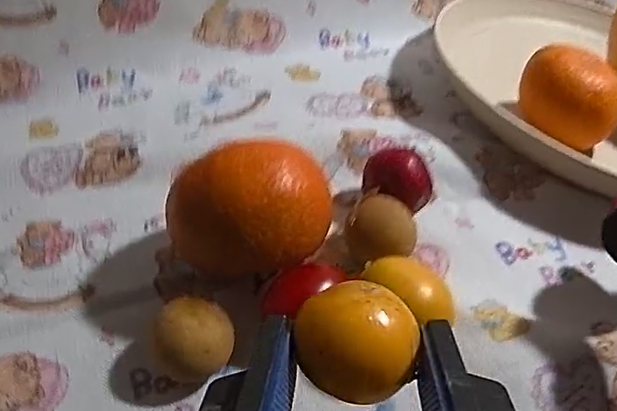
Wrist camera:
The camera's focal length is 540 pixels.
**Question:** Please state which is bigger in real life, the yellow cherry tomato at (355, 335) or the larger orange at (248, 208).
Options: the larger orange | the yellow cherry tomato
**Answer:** the larger orange

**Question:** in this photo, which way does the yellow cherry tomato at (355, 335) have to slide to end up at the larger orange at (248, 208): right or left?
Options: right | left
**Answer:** left

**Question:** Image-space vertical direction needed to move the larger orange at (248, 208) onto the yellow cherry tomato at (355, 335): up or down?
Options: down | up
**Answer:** down

